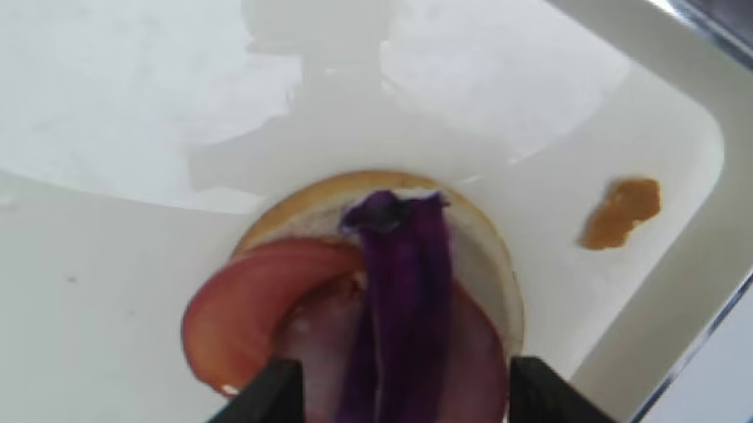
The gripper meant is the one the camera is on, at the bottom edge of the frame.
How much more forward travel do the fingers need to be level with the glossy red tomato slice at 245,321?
43mm

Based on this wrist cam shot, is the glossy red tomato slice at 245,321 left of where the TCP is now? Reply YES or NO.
YES

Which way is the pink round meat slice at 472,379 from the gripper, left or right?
right

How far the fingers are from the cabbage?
21mm

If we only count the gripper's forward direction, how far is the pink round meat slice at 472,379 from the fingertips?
34mm

